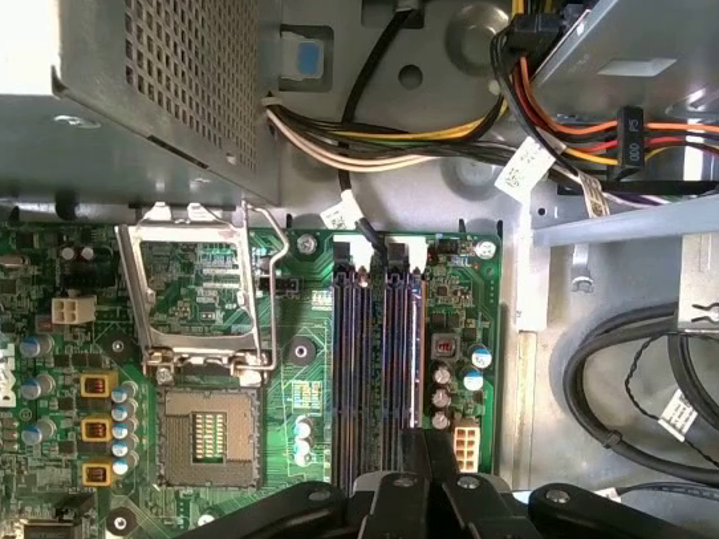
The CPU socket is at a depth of 216 mm.
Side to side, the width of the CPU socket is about 41 mm.
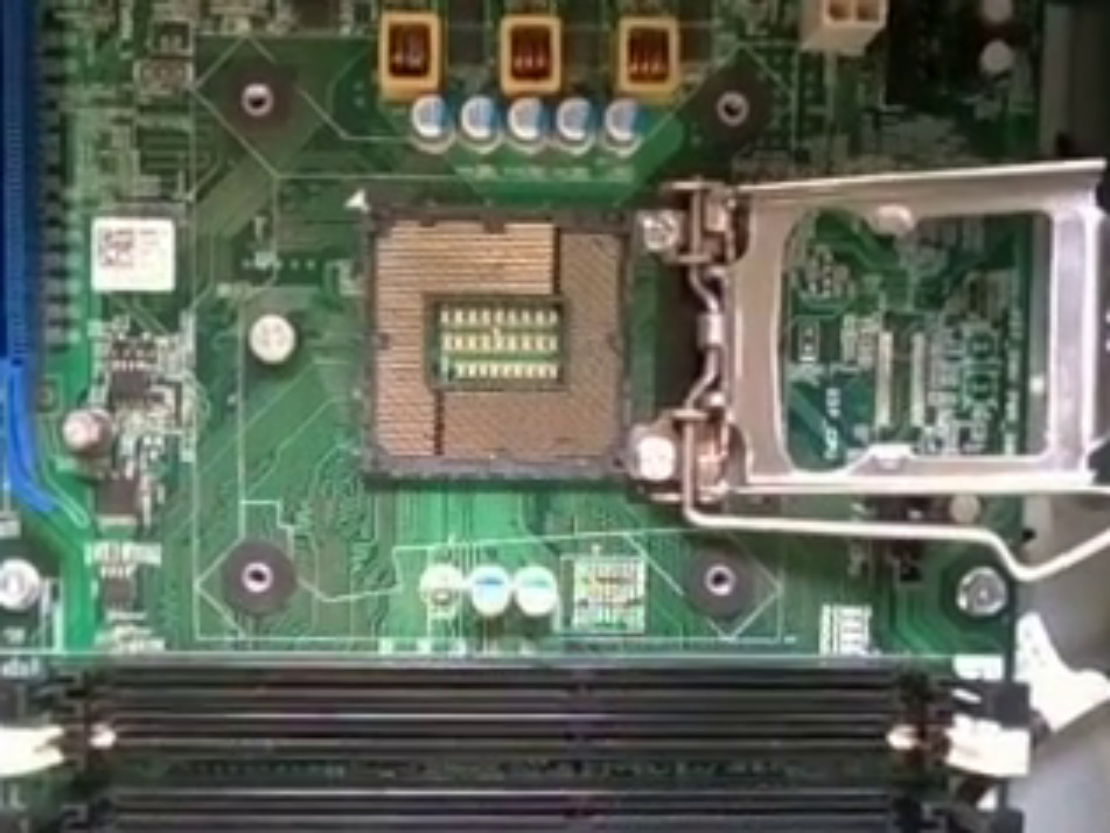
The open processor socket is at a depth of 219 mm.
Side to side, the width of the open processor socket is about 40 mm.
